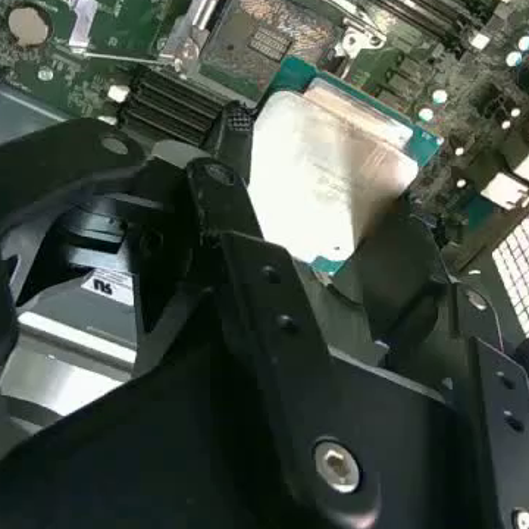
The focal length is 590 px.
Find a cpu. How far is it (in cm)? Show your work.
Location: (332, 178)
Edges: (253, 129), (383, 206)
Span in the image = sqrt((383 - 253)^2 + (206 - 129)^2) = 151 px
Real span: about 3.9 cm
Distance from the camera = focal length * real span / span in the image = 590 * 3.9 / 151 = 15.2 cm
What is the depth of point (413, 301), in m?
0.126
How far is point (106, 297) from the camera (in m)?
0.251
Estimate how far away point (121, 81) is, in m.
0.301
